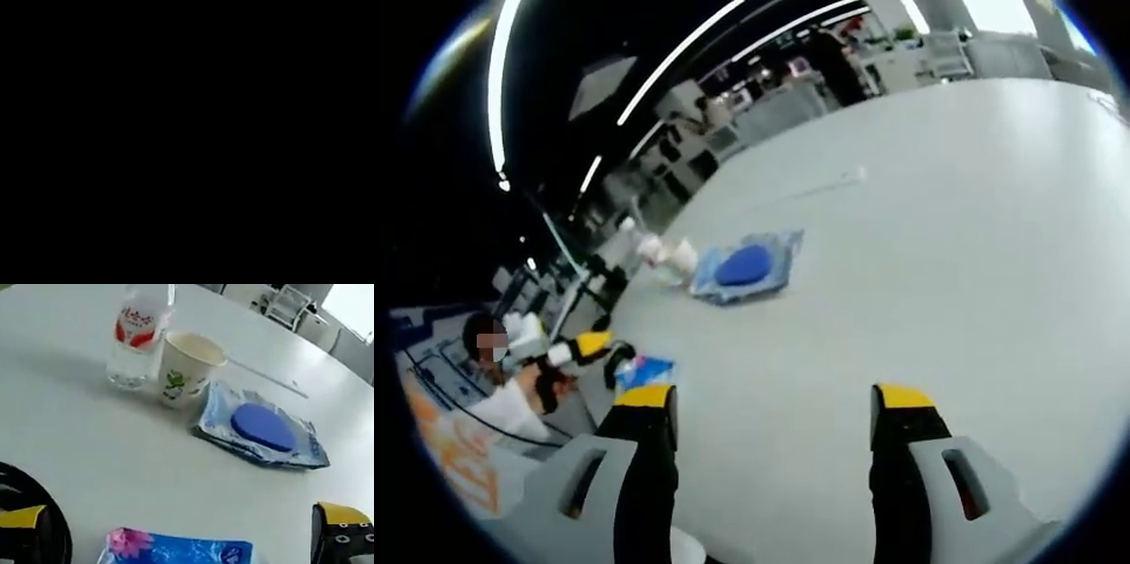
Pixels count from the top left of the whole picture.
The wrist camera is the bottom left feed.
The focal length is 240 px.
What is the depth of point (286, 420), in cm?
36.0
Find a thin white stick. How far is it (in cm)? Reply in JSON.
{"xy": [265, 376], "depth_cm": 48.6}
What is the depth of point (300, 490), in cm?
27.5
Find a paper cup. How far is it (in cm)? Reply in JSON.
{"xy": [187, 367], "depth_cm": 25.4}
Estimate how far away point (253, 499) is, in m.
0.240
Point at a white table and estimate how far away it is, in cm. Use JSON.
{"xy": [16, 384], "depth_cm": 23.1}
